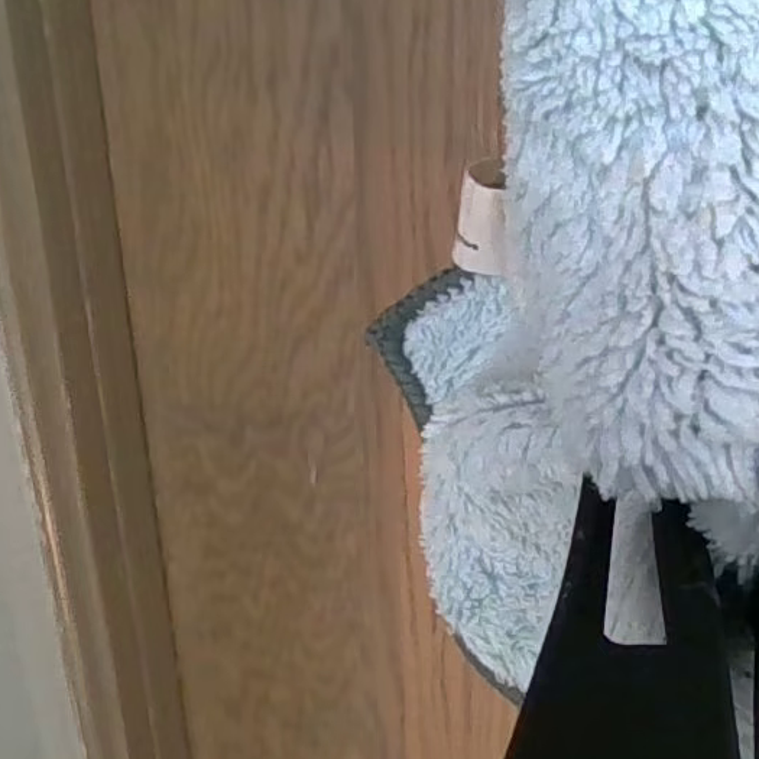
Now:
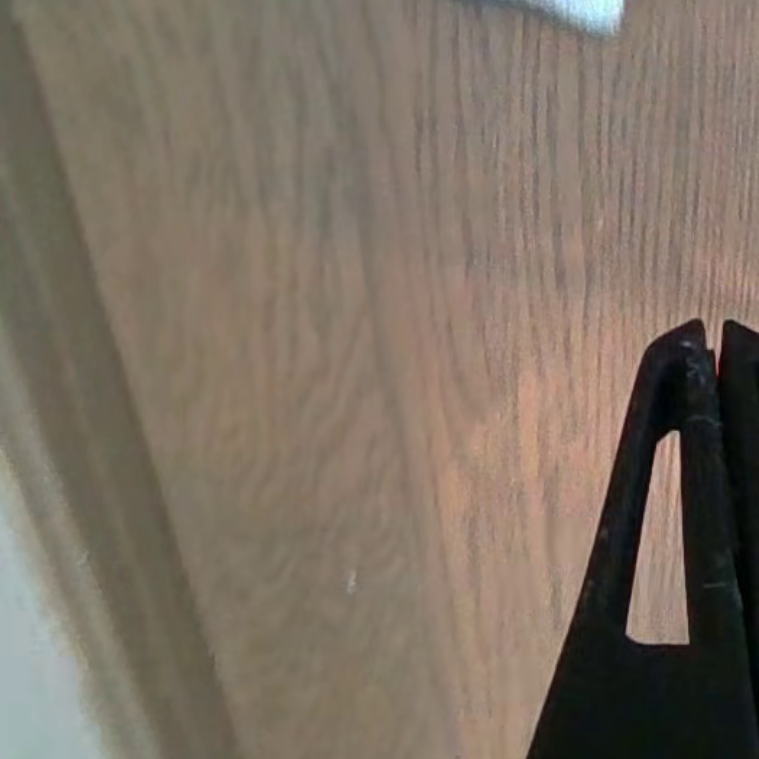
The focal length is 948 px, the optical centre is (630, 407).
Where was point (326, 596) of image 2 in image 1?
[287, 493]
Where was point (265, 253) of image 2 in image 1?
[267, 136]
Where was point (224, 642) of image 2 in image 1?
[183, 543]
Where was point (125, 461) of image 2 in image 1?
[113, 333]
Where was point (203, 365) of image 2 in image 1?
[197, 244]
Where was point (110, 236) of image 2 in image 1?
[128, 113]
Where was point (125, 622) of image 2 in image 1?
[96, 487]
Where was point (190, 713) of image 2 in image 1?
[143, 608]
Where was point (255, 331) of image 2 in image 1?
[249, 212]
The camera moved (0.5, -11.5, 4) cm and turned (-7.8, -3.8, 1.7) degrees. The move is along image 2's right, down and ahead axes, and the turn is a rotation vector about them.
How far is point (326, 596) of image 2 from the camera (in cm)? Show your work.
In image 1: (287, 493)
Lens distortion: small
Without the rotation = (287, 493) rotated by (7.8, 3.8, -1.7) degrees = (358, 372)
Disparity in y = 372 - 596 = -224 px
Pixels from centre = 372 - 407 = -35 px
Depth = (focal length * move down - pixels from centre * move ahead) / disparity = (948 * (-11.5) - (-35) * 4) / (-224) = (-10902 - (-140)) / (-224) = -10762 / (-224) = 48.0 cm
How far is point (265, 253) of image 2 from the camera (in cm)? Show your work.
In image 1: (267, 136)
Lens distortion: small
Without the rotation = (267, 136) rotated by (7.8, 3.8, -1.7) degrees = (312, 9)
Disparity in y = 9 - 253 = -244 px
Pixels from centre = 9 - 407 = -398 px
Depth = (focal length * move down - pixels from centre * move ahead) / disparity = (948 * (-11.5) - (-398) * 4) / (-244) = (-10902 - (-1592)) / (-244) = -9310 / (-244) = 38.2 cm
